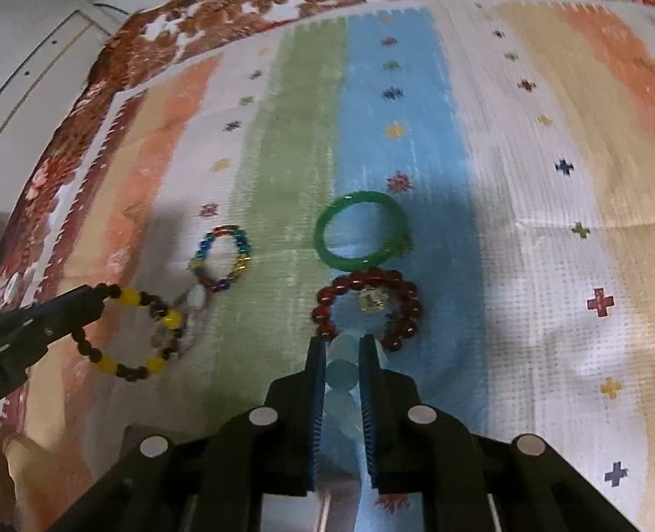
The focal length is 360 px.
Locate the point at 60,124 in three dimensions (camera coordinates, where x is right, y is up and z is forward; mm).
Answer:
(-753, 389, 720)

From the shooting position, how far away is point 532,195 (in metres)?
0.24

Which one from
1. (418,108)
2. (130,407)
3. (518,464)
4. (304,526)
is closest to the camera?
(518,464)

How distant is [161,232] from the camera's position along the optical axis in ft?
1.19

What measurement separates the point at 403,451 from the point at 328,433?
166 millimetres

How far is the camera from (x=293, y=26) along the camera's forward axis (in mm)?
492

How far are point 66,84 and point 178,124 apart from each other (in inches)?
28.87

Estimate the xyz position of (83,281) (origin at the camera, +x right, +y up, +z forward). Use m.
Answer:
(-0.321, -0.021, 0.384)

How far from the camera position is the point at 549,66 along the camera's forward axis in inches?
11.41

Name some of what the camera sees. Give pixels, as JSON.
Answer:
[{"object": "pale blue bead bracelet", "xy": [344, 372]}]

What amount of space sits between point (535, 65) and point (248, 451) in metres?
0.43

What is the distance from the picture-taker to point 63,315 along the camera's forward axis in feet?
0.50

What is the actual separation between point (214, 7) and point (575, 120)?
79.4 cm

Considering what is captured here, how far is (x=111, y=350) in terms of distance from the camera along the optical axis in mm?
310

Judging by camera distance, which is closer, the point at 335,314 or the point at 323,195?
the point at 335,314

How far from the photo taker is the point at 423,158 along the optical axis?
0.29 meters

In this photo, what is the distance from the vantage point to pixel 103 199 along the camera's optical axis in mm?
453

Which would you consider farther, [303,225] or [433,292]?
[303,225]
